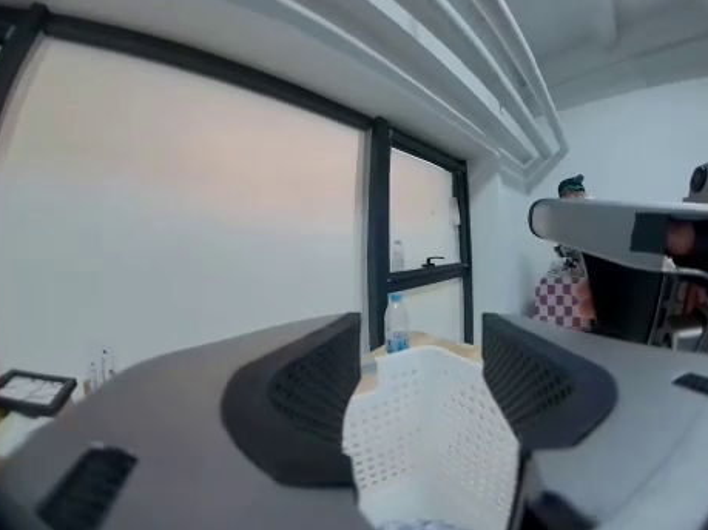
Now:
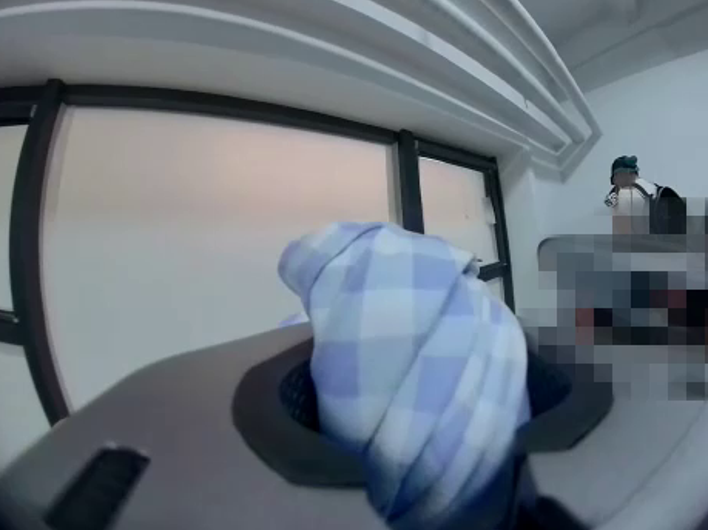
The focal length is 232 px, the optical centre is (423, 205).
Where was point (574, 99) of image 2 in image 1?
[547, 113]
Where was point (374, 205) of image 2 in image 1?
[342, 190]
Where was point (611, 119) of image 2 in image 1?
[578, 139]
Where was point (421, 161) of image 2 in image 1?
[393, 152]
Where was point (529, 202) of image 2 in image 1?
[495, 208]
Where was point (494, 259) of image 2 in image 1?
[455, 259]
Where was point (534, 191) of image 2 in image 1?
[500, 198]
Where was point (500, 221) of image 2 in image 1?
[464, 222]
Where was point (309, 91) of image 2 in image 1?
[293, 61]
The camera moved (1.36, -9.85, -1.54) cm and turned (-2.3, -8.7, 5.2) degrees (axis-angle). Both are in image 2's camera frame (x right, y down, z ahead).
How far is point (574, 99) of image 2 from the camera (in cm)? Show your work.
Same point in image 1: (547, 113)
Lens distortion: too large to triangulate
Estimated depth ~ 140.4 cm
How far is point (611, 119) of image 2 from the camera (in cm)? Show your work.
Same point in image 1: (578, 139)
Lens distortion: too large to triangulate
Estimated depth ~ 194.0 cm
